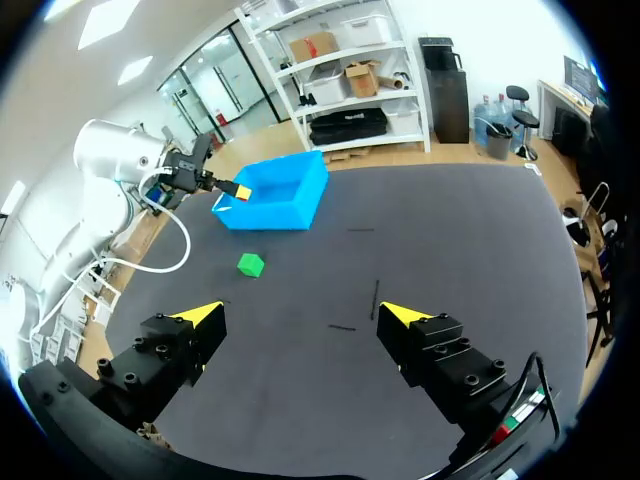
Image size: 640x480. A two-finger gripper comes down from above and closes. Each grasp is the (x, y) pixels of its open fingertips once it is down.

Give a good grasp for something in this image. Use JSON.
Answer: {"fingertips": [[246, 283], [260, 253]]}

